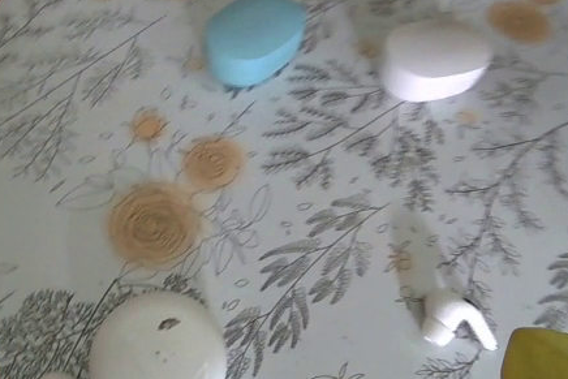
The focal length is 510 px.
Query: With the gripper at the image centre, which of its sides is more likely to bump the white charging case seen at (437, 59), left or right?
(A) left
(B) right
Result: B
Query: If the white charging case seen at (437, 59) is the target, which direction of camera turn would correct the aim, left or right?
(A) left
(B) right
Result: B
